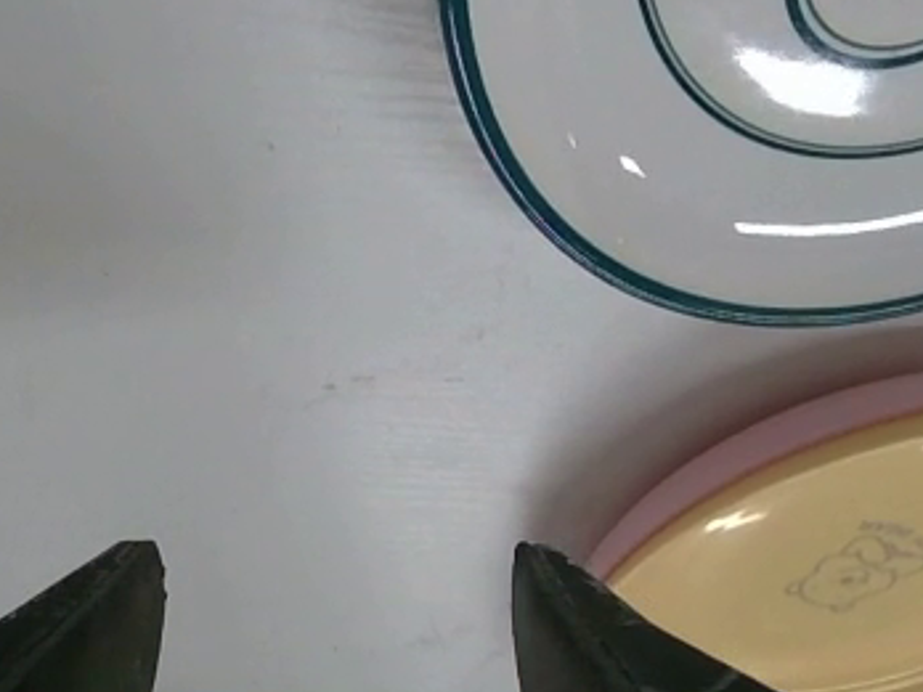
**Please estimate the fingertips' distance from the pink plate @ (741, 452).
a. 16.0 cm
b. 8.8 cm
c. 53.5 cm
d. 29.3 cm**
a. 16.0 cm

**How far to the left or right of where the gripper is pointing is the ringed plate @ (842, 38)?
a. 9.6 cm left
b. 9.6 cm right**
b. 9.6 cm right

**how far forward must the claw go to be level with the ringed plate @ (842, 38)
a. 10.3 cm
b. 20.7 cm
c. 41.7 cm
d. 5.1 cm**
a. 10.3 cm

